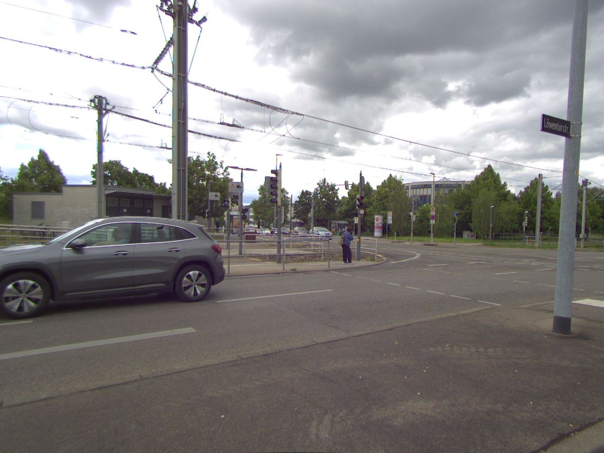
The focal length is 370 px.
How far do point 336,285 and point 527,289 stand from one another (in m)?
4.70

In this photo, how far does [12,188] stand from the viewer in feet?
111

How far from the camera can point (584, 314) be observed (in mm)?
6586

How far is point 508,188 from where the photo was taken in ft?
211

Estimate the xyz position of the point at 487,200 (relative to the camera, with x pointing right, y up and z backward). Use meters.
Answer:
(27.09, 3.66, -54.55)

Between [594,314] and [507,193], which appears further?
[507,193]

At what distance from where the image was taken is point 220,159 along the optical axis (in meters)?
33.6

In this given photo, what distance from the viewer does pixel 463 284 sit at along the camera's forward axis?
9.96m

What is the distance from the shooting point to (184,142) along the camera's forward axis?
1120cm

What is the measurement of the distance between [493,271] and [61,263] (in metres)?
12.9

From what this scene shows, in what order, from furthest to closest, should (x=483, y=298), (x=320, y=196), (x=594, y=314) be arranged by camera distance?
1. (x=320, y=196)
2. (x=483, y=298)
3. (x=594, y=314)

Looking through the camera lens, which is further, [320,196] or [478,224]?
[320,196]

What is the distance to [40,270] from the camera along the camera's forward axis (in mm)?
6054

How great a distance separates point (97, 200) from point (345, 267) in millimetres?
16578

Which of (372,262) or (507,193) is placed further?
(507,193)

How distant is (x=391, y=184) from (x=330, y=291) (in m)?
68.9

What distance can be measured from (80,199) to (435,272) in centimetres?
2537

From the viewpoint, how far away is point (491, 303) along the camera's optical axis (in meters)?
6.84

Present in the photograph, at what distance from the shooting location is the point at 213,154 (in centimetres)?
3338

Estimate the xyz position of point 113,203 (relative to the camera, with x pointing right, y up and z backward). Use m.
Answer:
(-14.05, 1.62, -27.43)

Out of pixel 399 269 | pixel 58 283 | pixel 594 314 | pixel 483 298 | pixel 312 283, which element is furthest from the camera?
pixel 399 269

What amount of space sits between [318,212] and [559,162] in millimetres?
72576

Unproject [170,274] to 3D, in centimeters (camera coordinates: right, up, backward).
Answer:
(-250, -87, -702)
